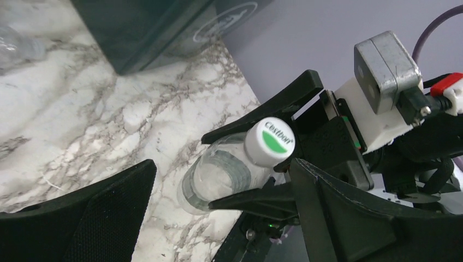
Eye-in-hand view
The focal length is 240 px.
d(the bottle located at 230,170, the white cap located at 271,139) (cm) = 4.8
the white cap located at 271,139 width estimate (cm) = 3.6
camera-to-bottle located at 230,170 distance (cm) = 19.1
